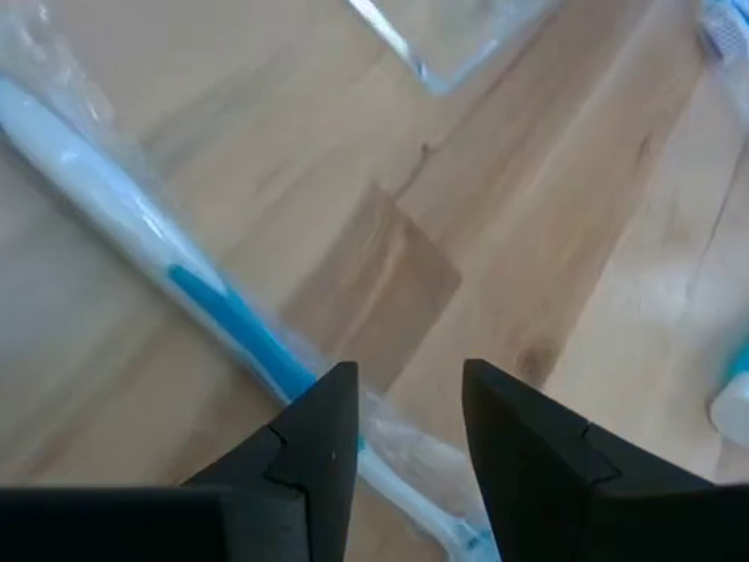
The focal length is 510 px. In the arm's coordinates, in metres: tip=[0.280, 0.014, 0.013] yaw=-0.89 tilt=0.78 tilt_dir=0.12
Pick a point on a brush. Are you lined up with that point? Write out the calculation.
Brush: at (83, 172)
Going straight down, the gripper lands at: (359, 384)
Error right in the picture ≈ -0.070 m
Error up in the picture ≈ 0.041 m
Picture right, in the arm's axes = (cos(yaw), sin(yaw)) = (cos(-0.89), sin(-0.89)) = (0.629, -0.777)
Picture up, in the arm's axes = (-sin(yaw), cos(yaw)) = (0.777, 0.629)
Move = error right × picture right + error up × picture up = -0.070 × (0.629, -0.777) + 0.041 × (0.777, 0.629) = (-0.012, 0.080) m
Goal = tip + move = (0.280, 0.014) + (-0.012, 0.080) = (0.268, 0.094) m
Distance to move = √((-0.012)² + 0.080²) = 0.081 m
Lined up (within 0.02 m)? 0.081 ≥ 0.02, so no
